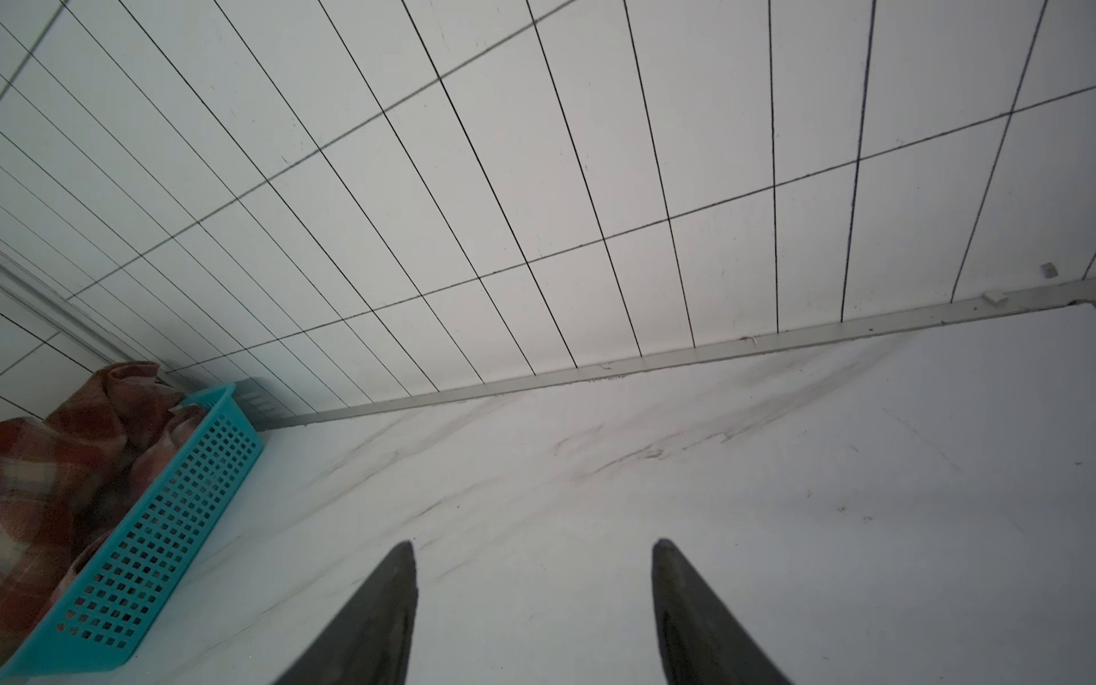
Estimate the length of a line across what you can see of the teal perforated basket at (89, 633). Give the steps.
Actual size ≈ 9.6 cm
Edge pixels: (115, 529), (182, 575)
Size in pixels = √((182 - 115)² + (575 - 529)²) = 81 px
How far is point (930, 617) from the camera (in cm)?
20.5
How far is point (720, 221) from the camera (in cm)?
31.6
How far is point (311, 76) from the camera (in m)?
0.300
